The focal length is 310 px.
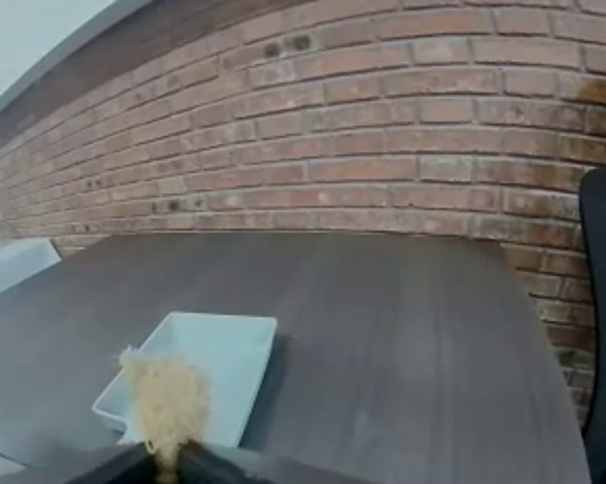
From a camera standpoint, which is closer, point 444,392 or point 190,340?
point 444,392

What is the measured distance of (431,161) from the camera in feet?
2.326

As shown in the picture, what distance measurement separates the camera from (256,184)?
829 millimetres

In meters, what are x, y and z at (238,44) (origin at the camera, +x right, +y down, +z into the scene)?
(-0.120, -0.482, 0.712)

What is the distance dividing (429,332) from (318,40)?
61.5 centimetres

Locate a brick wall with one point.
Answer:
[438,42]

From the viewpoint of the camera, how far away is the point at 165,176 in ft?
2.936

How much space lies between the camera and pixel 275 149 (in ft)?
2.585

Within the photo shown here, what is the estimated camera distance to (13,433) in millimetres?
212

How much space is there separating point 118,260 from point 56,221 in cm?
73.4

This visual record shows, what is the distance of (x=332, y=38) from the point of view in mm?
668

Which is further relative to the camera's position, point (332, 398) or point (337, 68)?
point (337, 68)

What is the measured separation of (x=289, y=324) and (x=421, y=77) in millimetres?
565

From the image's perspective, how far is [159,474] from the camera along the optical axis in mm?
79

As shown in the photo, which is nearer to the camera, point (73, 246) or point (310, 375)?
point (310, 375)

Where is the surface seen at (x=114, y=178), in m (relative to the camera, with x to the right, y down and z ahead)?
(-0.630, -0.248, 0.948)

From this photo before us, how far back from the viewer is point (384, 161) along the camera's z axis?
735 millimetres

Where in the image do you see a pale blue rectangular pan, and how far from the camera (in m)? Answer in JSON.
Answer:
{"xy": [221, 351], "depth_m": 0.389}

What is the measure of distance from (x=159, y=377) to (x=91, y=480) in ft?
0.145
